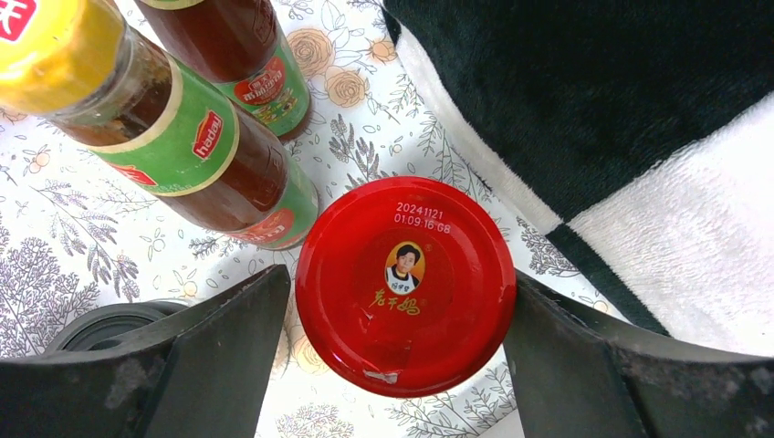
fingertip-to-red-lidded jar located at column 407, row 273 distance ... 3 centimetres.
